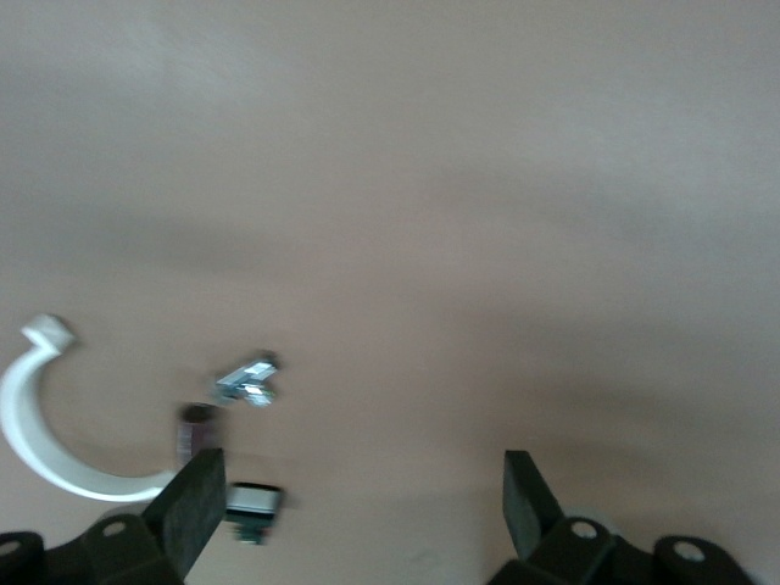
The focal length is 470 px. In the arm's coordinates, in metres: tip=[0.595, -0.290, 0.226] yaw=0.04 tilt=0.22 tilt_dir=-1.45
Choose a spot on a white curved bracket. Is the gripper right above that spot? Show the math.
White curved bracket: pixel (26, 429)
Going straight down, the gripper lands at: (375, 288)
Gap right in the picture: about -0.308 m
Gap up in the picture: about -0.120 m
Picture right, in the arm's axes = (cos(yaw), sin(yaw)) = (cos(0.04), sin(0.04)) = (0.999, 0.040)
Picture up, in the arm's axes = (-sin(yaw), cos(yaw)) = (-0.040, 0.999)
Move = gap right * picture right + gap up * picture up = -0.308 * (0.999, 0.040) + (-0.120) * (-0.040, 0.999) = (-0.303, -0.132) m
Target = tip + move = (0.595, -0.290) + (-0.303, -0.132) = (0.292, -0.422) m
Distance to move = sqrt((-0.303)^2 + (-0.132)^2) = 0.331 m
Lined up (within 0.02 m)? 0.331 >= 0.02, so no
